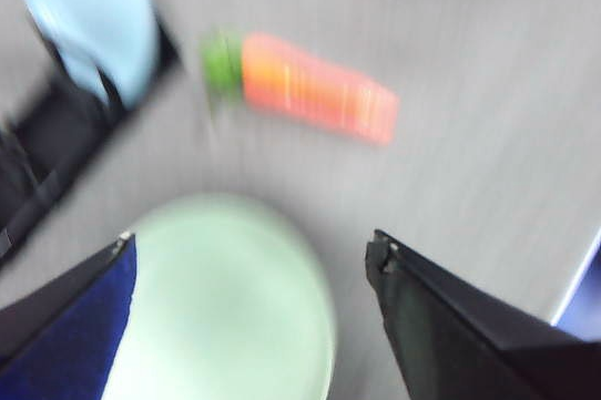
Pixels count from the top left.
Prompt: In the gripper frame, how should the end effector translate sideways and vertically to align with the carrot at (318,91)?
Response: right by 5.7 cm / down by 3.8 cm

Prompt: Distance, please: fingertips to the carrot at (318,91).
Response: ~32.7 cm

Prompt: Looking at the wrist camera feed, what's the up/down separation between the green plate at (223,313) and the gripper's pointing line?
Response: down by 17.7 cm

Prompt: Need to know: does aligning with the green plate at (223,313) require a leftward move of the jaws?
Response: yes

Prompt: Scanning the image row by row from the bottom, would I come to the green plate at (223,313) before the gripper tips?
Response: yes

